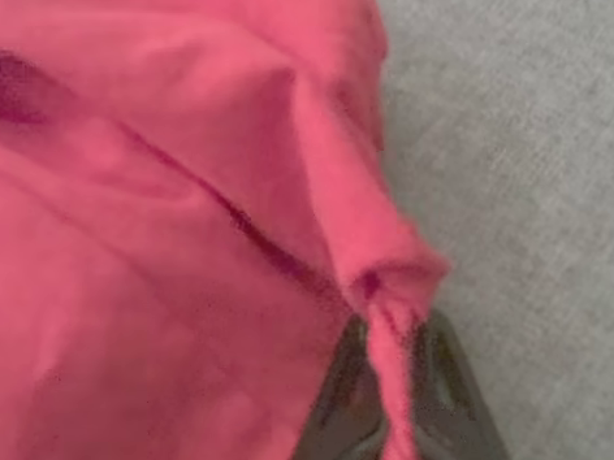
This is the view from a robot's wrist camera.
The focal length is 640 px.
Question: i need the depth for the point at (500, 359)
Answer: About 9.8 centimeters from the camera.

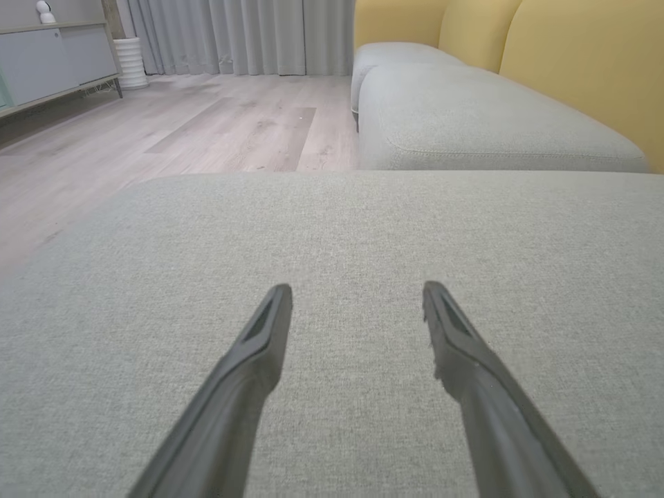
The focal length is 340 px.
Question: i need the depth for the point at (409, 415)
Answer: About 17.1 centimeters from the camera.

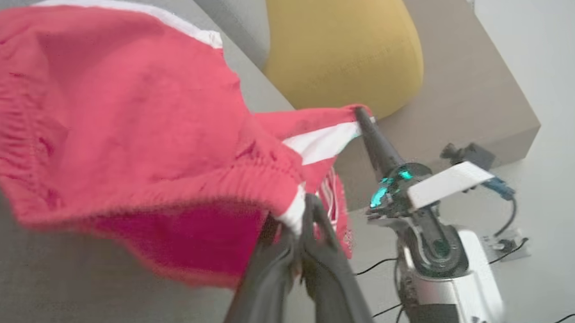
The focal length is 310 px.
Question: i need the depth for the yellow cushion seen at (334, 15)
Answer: About 82.4 centimeters from the camera.

